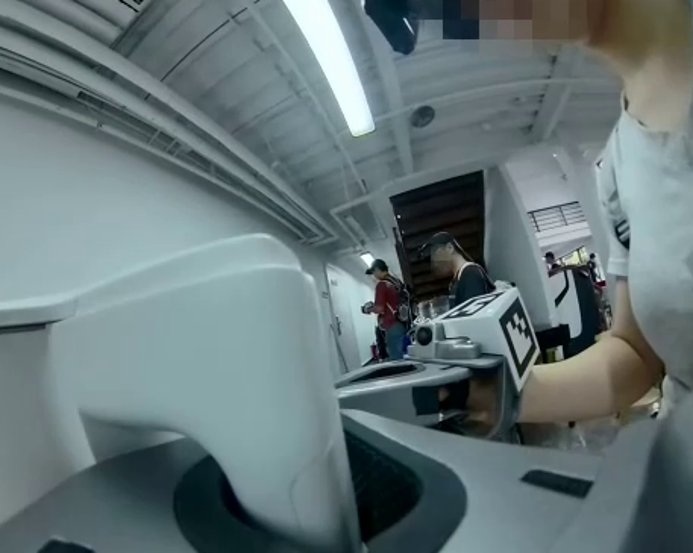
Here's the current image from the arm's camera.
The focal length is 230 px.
From where the picture was taken, pixel (275, 200) is about 6.7 feet away.
From where the picture was taken, pixel (364, 326) is about 15.3 feet away.
From where the picture was taken, pixel (340, 226) is about 10.3 feet away.
From where the picture was taken, pixel (393, 234) is about 11.9 feet away.
